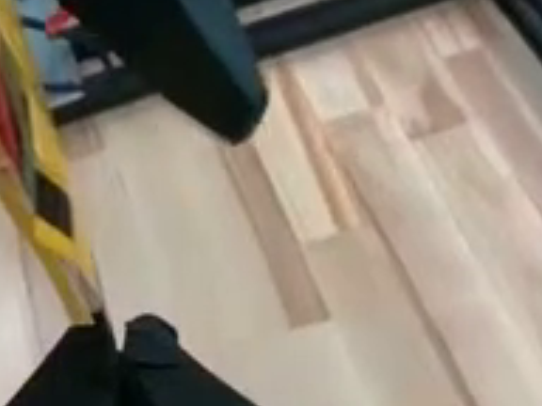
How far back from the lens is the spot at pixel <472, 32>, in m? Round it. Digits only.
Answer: 0.66
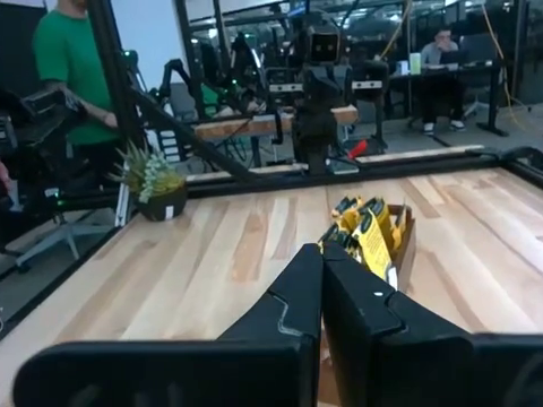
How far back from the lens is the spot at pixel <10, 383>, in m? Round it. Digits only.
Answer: 0.35
